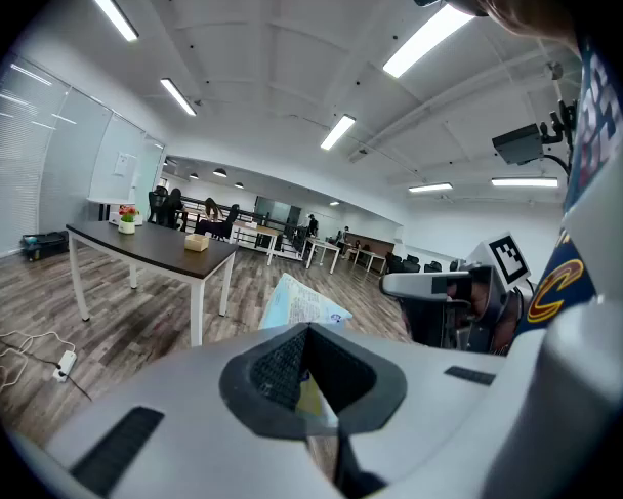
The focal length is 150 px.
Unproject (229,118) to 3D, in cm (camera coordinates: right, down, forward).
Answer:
(-215.7, -348.4, 304.5)

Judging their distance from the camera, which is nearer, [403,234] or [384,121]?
[384,121]

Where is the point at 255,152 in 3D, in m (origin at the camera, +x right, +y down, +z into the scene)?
(-1.452, -2.563, 3.525)

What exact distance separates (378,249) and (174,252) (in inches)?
250.82

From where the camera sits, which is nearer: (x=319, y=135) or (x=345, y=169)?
(x=319, y=135)

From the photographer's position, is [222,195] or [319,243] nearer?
[319,243]

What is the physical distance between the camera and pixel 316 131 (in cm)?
327.8

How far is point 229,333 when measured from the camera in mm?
1178

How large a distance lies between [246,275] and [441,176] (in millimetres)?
4942

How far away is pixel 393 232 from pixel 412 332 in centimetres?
616.8

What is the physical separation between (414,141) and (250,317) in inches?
163.23

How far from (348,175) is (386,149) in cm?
140.9

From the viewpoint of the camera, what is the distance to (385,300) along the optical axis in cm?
318.3

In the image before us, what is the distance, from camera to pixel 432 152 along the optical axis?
246.0cm

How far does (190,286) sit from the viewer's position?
159.6 cm

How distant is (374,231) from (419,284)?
256.05 inches

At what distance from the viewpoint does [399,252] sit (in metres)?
5.267

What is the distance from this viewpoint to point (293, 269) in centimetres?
353.2

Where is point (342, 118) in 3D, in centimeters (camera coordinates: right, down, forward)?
(46.4, -190.4, 182.8)

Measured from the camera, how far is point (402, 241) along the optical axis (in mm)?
5127

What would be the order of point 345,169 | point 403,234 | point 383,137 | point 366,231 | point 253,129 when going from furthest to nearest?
point 366,231 → point 403,234 → point 345,169 → point 253,129 → point 383,137

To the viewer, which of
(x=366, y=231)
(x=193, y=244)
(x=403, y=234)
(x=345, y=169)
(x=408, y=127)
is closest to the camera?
(x=193, y=244)

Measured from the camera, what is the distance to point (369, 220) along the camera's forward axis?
20.751ft
